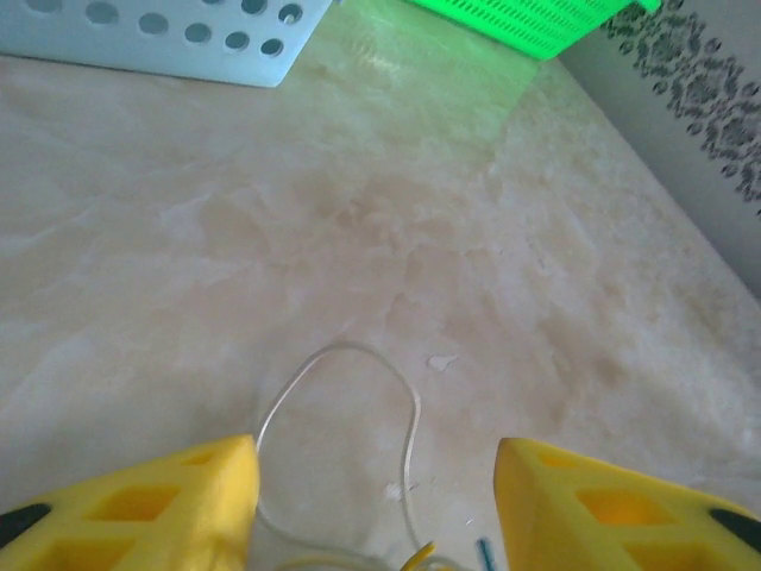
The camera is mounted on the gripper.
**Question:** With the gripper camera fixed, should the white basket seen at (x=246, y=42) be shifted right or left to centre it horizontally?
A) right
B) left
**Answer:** A

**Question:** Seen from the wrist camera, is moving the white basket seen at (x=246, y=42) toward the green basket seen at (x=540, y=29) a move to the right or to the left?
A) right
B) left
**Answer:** A

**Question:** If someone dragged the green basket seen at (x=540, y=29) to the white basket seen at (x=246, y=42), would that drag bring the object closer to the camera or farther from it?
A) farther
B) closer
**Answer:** B

